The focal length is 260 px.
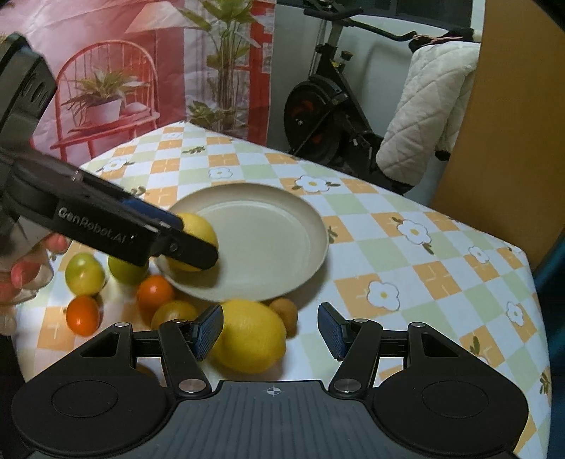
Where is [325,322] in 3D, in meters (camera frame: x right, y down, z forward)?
(0.026, 0.036, 0.122)

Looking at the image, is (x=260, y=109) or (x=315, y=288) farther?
(x=260, y=109)

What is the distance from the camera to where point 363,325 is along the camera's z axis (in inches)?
3.84

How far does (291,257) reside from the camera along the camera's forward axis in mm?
288

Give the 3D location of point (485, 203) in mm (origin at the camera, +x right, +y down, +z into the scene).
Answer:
(454, -91, 416)

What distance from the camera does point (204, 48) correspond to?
2.586 ft

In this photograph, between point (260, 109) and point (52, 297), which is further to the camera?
point (260, 109)

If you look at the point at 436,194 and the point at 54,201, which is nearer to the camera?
the point at 54,201

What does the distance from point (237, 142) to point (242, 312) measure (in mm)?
449

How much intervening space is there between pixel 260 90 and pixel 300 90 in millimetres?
295

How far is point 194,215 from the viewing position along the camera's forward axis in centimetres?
25.6

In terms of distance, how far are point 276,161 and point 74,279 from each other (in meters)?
0.390

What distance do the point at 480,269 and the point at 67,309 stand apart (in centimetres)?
51.4

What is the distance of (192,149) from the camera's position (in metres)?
0.504

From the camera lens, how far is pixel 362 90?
120.2cm

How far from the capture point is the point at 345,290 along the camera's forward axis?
267 mm

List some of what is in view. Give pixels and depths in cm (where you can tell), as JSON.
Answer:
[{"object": "small brown fruit", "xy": [284, 311]}, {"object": "desk", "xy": [406, 268], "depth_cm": 29.3}, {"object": "brownish orange", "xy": [173, 314]}, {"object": "cream plate", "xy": [283, 247], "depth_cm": 30.0}]

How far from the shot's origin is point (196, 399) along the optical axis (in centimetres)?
5.4
